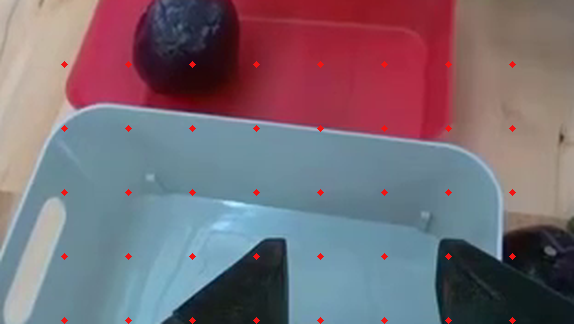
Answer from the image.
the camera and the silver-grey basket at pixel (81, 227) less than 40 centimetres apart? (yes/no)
yes
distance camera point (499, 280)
8.5 centimetres
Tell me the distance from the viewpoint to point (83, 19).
40.0 centimetres
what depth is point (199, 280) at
30.9 centimetres
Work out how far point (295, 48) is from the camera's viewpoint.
37.1 centimetres
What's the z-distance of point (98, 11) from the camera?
32.4 centimetres
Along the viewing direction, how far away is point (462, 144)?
33.3 centimetres
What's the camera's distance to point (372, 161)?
26.2 centimetres
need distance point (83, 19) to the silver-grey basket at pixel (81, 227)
17.2 centimetres
